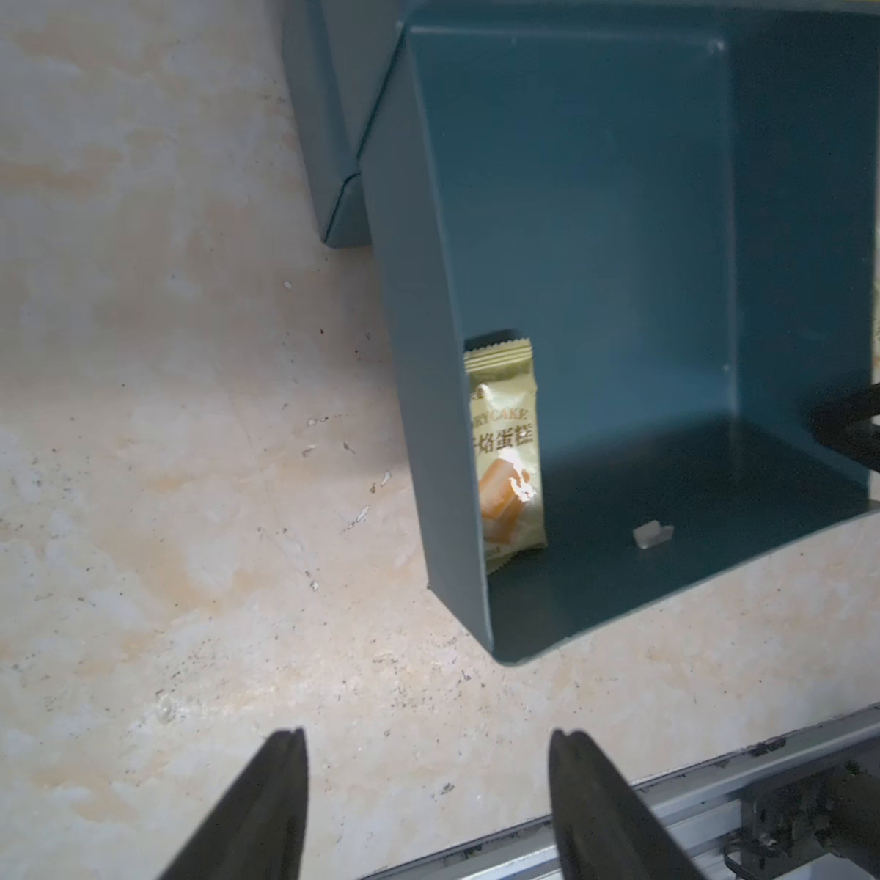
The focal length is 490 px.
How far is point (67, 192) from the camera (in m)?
0.21
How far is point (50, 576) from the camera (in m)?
0.22
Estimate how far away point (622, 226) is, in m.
0.21
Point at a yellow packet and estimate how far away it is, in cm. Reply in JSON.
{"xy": [498, 364], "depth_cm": 18.0}
